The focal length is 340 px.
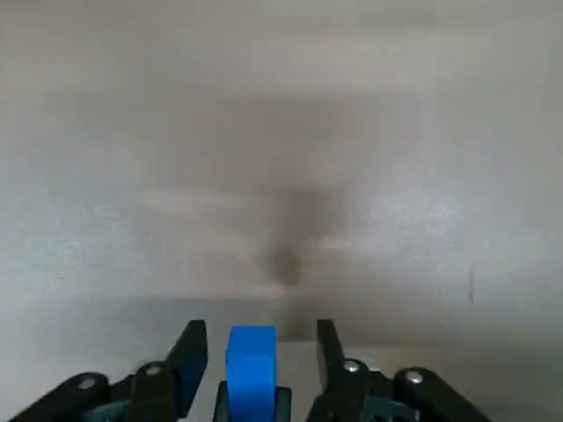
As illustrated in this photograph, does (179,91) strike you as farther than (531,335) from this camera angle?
No

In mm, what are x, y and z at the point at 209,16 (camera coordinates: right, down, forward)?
(-29, -78, 134)

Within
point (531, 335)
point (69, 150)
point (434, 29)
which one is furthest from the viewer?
point (531, 335)

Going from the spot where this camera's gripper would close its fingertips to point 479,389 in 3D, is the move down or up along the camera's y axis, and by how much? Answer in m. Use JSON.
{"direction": "down", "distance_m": 0.046}

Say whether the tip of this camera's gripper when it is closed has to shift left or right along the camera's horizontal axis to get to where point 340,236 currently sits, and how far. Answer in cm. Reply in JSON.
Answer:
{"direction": "right", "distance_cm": 3.7}

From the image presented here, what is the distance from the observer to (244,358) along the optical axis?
0.396 feet

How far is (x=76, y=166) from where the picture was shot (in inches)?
6.27

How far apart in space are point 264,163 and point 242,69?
4.1cm

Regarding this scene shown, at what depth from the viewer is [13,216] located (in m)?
0.17

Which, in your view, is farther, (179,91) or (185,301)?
(185,301)

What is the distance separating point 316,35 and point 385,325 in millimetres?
145

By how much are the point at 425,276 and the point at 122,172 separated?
156 mm

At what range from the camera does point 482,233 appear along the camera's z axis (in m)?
0.16

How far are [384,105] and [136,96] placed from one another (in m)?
0.11

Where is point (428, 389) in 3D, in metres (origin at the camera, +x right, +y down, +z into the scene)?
(0.040, 0.049, 0.093)

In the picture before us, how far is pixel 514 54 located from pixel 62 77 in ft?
0.61

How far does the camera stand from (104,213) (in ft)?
0.55

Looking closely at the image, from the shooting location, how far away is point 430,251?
165 mm

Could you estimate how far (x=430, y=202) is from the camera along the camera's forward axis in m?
0.16

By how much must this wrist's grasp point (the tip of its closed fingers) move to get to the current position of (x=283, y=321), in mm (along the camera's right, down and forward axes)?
(9, 4, 28)

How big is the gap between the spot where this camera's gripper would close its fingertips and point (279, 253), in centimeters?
3.8

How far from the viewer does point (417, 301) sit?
6.91 inches

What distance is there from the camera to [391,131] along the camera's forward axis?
0.15m

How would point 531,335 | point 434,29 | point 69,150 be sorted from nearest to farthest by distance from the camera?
point 434,29
point 69,150
point 531,335

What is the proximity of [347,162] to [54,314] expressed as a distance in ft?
0.59

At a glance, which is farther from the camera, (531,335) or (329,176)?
(531,335)

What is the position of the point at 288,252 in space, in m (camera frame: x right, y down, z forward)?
(0.003, 0.020, 0.170)
